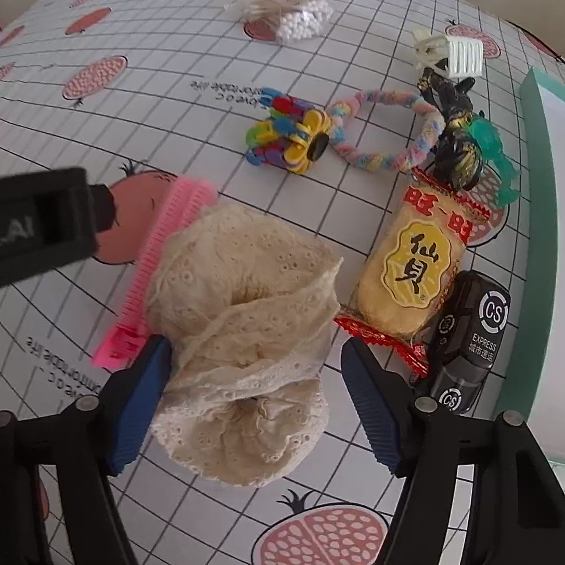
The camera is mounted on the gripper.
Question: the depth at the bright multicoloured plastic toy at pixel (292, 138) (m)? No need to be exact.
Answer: about 0.15 metres

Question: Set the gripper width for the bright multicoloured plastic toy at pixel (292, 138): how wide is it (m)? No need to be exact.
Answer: about 0.04 metres

